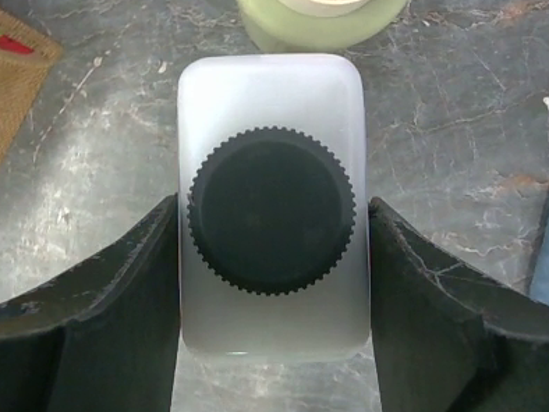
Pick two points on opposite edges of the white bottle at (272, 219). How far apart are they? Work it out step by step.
Real size ≈ 7.0 cm
Edge pixels: (270, 56), (275, 361)
Size in pixels = √((275 - 270)² + (361 - 56)²) = 305 px
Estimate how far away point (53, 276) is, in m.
0.320
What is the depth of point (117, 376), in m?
0.076
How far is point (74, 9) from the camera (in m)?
0.302
